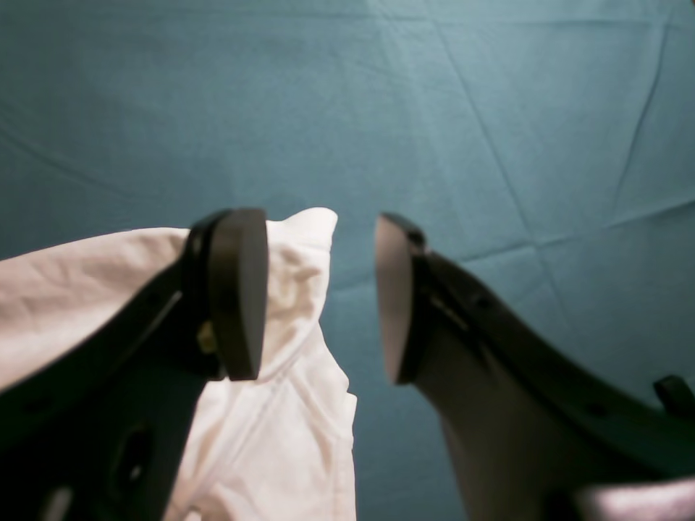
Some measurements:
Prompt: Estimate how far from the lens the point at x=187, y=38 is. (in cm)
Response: 29.3 centimeters.

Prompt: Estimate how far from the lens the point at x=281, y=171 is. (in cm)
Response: 28.1 centimeters.

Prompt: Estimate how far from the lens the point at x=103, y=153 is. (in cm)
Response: 24.2 centimeters.

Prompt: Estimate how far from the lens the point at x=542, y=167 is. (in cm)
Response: 36.8 centimeters.

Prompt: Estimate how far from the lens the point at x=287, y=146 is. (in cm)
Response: 29.0 centimeters.

